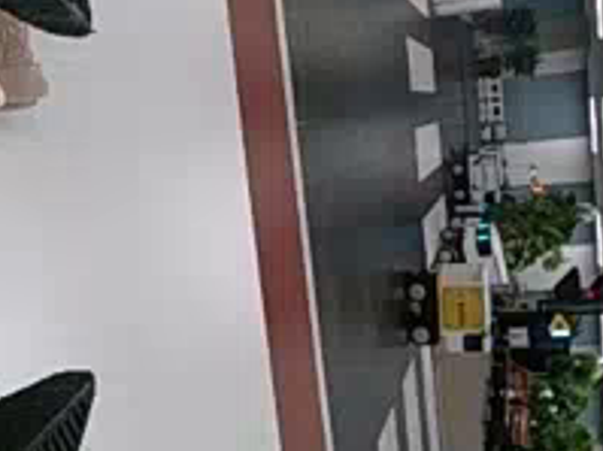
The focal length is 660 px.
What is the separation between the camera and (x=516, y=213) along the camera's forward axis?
30.243 ft

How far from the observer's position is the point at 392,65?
5.79 meters

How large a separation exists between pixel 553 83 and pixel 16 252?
13933 mm

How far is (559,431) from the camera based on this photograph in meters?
10.40

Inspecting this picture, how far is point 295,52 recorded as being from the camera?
11.159 feet

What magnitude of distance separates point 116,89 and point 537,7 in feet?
44.37

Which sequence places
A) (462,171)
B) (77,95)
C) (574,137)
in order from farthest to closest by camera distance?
1. (574,137)
2. (462,171)
3. (77,95)

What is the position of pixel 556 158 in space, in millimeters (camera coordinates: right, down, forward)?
(5315, -1392, 13273)

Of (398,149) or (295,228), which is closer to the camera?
(295,228)

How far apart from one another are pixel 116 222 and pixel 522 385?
11779mm

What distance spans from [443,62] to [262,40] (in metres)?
6.87

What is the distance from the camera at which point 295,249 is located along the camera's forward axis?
3.25 meters

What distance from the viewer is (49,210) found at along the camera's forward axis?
1.191ft

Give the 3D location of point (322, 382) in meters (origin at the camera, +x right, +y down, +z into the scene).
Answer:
(0.118, 0.813, 3.442)

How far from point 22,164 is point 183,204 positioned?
15.5cm

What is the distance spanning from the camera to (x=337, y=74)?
4.13 metres

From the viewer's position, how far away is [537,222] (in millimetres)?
9121

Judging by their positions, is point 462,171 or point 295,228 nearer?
point 295,228

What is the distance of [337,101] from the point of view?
4.10 m

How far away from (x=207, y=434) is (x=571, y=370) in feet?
39.27

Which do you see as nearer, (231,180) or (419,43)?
(231,180)

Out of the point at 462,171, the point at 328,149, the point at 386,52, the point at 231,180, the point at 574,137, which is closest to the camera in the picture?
the point at 231,180

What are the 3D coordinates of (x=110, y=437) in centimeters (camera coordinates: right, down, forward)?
(-11.1, 12.4, 40.0)
